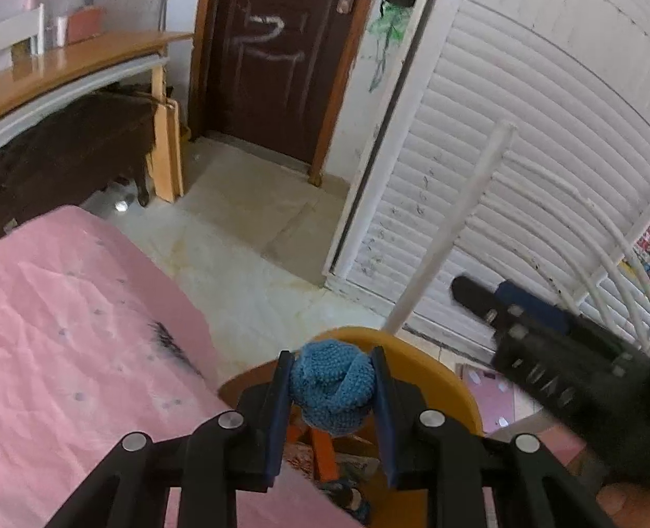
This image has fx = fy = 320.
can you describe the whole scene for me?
a black gripper is holding a bunched-up blue knitted item above an orange-yellow tub with some things in it. there's pink fabric on the left, with a wooden desk behind it. a dark brown door is at the back, and a white slatted panel and a white rack are on the right.
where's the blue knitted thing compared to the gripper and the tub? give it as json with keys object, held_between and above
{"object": "blue knitted item", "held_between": "black gripper jaws", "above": "orange-yellow tub"}
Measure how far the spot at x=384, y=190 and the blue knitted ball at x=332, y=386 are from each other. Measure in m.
0.795
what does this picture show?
a black gripper holding a blue knitted item over a tub in a room with a pink cover, a desk and a brown door.
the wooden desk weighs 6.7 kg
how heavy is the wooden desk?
6.7 kg
